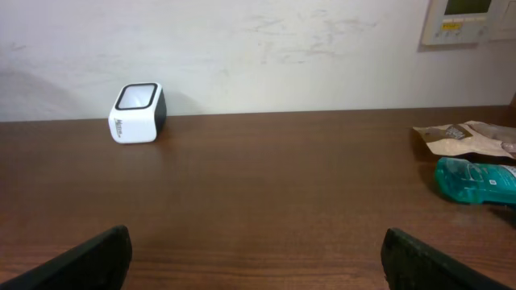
Report fingertip-to-bottle range.
Answer:
About 354 mm
